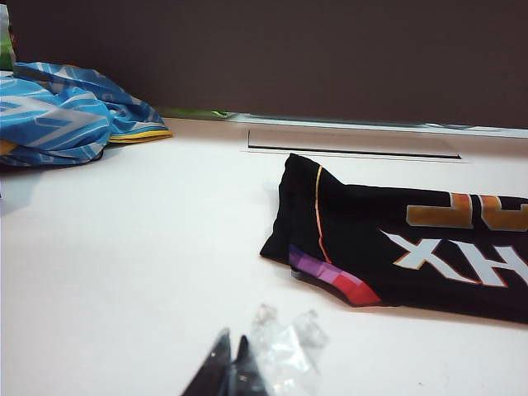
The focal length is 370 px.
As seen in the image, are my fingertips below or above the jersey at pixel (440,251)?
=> Below
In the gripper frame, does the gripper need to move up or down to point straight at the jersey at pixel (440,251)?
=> Down
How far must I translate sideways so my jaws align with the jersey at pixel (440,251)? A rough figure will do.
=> Right by 18 cm
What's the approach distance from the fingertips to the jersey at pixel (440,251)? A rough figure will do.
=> 25 cm
